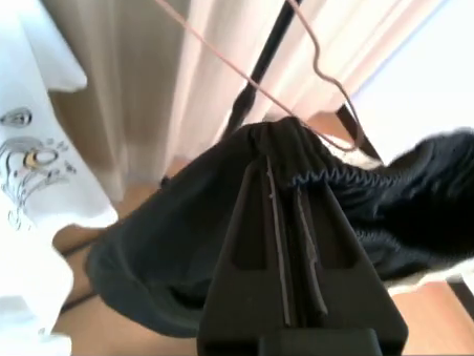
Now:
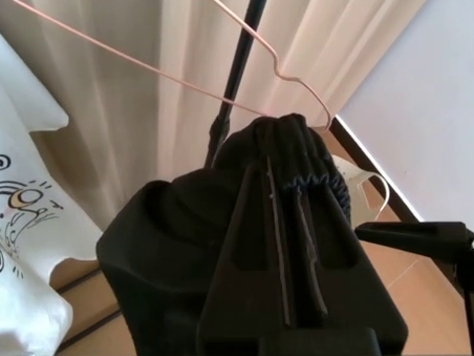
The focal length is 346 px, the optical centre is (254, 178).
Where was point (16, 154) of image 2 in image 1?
[36, 112]
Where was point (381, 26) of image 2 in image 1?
[403, 15]
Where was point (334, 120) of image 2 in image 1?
[342, 106]
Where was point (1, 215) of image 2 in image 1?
[15, 174]
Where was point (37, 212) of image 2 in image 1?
[48, 174]
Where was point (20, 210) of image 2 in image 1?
[33, 170]
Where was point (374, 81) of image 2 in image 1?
[389, 71]
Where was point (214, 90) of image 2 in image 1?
[232, 65]
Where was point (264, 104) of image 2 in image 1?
[279, 84]
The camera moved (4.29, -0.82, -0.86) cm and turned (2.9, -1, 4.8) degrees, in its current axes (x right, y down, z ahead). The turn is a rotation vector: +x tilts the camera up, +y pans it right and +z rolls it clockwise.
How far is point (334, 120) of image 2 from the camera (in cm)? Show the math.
Match in image 1: (342, 106)
Lens distortion: small
With the camera's turn undone = (342, 106) rotated by (-2.9, 1, -4.8) degrees = (342, 117)
Disparity in x = 342 - 334 = 8 px, too small to triangulate
Depth: about 173.5 cm
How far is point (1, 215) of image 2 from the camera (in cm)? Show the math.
Match in image 1: (15, 174)
Lens distortion: small
With the camera's turn undone = (15, 174) rotated by (-2.9, 1, -4.8) degrees = (25, 211)
Disparity in x = 25 - 1 = 24 px
Pixels from centre = 25 - 254 = -229 px
Depth = (focal length * move right - pixels from centre * move ahead) / disparity = (346 * 4.29 - (-229) * (-0.86)) / 24 = (1484.34 - 196.94) / 24 = 1287.4 / 24 = 53.6 cm
